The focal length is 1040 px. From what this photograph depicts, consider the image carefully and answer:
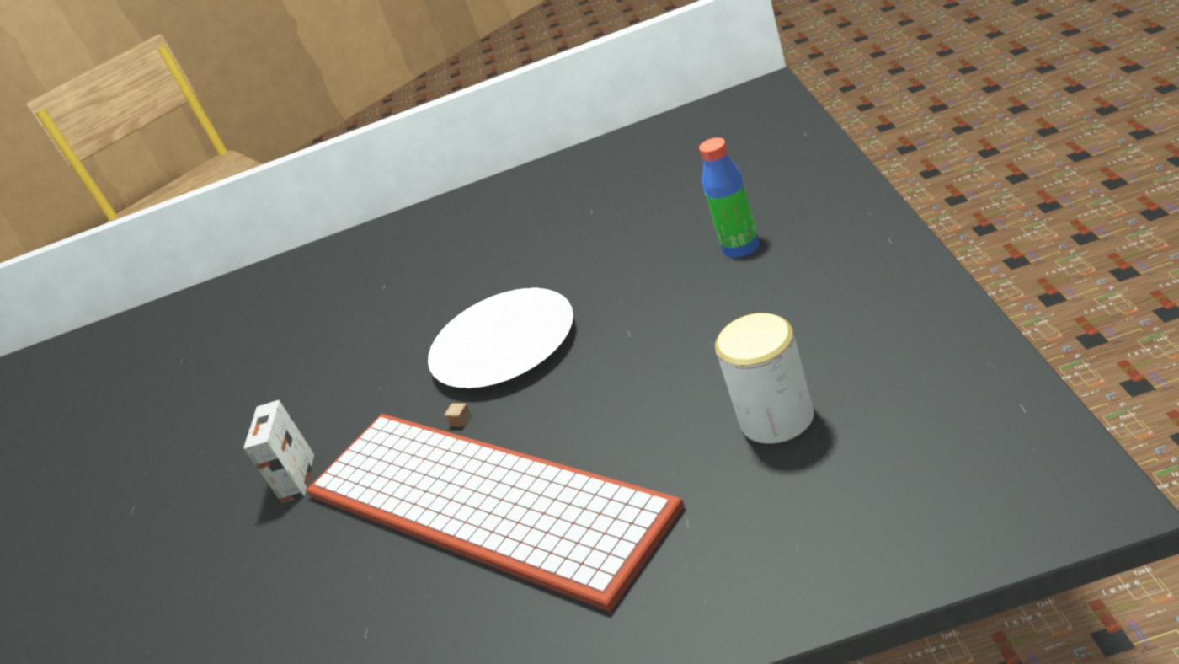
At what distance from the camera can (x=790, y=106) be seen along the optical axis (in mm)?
1568

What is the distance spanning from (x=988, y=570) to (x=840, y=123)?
2.452 m

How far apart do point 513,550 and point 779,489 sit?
0.257 m

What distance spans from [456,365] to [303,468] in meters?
0.218

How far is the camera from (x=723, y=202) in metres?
1.250

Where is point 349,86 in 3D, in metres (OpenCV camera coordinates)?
(-1.032, -1.057, 4.499)

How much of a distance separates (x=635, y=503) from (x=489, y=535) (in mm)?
149

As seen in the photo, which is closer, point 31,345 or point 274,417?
point 274,417

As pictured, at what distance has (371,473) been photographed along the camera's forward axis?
3.819ft

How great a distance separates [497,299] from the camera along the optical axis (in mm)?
1363

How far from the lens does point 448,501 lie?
1080 millimetres

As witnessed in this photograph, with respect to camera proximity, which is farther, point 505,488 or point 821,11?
point 821,11

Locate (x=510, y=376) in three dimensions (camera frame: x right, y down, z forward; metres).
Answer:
(-0.092, 0.051, 1.215)

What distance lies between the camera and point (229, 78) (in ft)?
13.725

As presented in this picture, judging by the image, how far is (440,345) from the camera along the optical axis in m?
1.321

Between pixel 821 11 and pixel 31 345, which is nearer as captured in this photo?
pixel 31 345

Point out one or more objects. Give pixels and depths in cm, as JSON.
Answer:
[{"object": "bottle", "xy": [728, 200], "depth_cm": 124.8}, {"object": "keyboard", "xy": [502, 507], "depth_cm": 104.6}]

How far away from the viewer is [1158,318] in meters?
2.072
